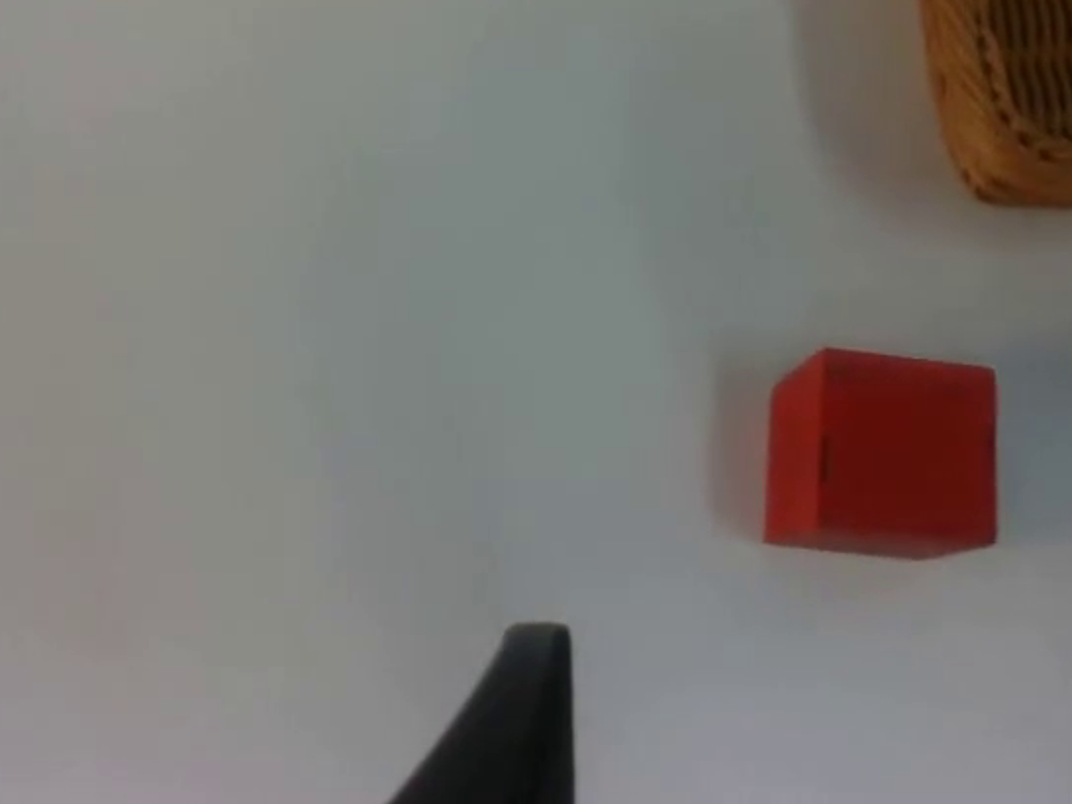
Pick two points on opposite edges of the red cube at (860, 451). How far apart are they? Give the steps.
Actual size ~ 6.7 cm
Opposite edges: (767, 445), (996, 462)
Size in pixels = sqrt((996 - 767)**2 + (462 - 445)**2) = 230 px
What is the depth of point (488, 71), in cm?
37.6
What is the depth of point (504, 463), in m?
0.35
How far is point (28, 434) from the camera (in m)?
0.33
